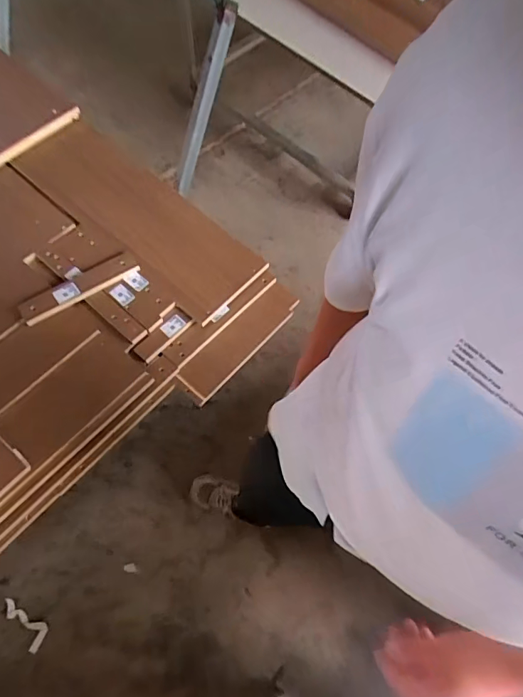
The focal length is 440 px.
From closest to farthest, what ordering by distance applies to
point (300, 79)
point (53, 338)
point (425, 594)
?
point (425, 594) → point (53, 338) → point (300, 79)

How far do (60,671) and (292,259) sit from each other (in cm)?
162.9

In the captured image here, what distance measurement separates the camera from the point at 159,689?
47.44 inches

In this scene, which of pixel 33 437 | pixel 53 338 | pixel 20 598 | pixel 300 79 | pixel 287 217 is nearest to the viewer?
pixel 33 437

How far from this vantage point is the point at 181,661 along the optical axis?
1.233 metres

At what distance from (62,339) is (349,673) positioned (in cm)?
122.6

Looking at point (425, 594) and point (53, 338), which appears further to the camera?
point (53, 338)

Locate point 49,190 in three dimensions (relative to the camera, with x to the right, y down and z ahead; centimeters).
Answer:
(-61.5, -45.7, 132.3)

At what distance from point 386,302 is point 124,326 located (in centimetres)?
100.3

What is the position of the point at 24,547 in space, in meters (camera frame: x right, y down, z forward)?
(-0.705, 0.594, 1.309)

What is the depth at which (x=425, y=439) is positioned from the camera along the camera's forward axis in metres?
0.262

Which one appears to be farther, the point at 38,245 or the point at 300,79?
the point at 300,79

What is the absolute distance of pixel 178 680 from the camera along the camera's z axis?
1.217 meters

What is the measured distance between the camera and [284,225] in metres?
1.900

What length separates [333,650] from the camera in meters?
1.254

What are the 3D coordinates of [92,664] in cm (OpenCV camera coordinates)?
(-47.3, 88.8, 121.4)

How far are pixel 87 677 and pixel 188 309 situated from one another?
1058 millimetres

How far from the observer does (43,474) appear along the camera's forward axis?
1020 millimetres

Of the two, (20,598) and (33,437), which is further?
(20,598)

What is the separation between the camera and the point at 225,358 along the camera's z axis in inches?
47.39

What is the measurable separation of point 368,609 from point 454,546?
121.1 cm

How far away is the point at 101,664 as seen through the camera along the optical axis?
3.990 feet

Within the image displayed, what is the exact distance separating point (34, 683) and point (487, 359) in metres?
1.514
